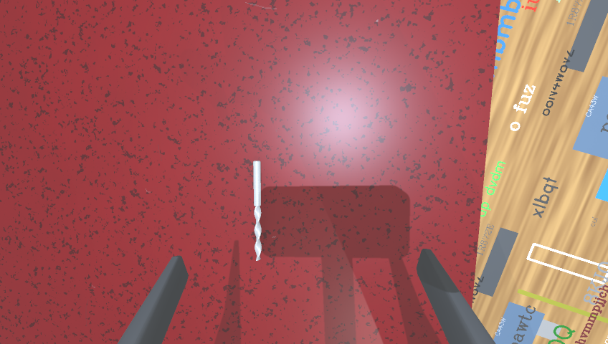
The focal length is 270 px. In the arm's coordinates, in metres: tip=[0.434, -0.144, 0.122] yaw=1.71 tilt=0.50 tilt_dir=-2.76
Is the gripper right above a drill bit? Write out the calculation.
Drill bit: pixel (257, 206)
Where the gripper would land: (318, 212)
Offset right in the picture ≈ -0.044 m
Offset up in the picture ≈ 0.006 m
Picture right, in the arm's axes = (cos(yaw), sin(yaw)) = (cos(1.71), sin(1.71)) = (-0.139, 0.990)
Picture up, in the arm's axes = (-sin(yaw), cos(yaw)) = (-0.990, -0.139)
Move = offset right × picture right + offset up × picture up = -0.044 × (-0.139, 0.990) + 0.006 × (-0.990, -0.139) = (0.000, -0.044) m
Target = tip + move = (0.434, -0.144) + (0.000, -0.044) = (0.434, -0.188) m
Length of the move = √(0.000² + (-0.044)²) = 0.044 m
Lined up (within 0.02 m)? 0.044 ≥ 0.02, so no
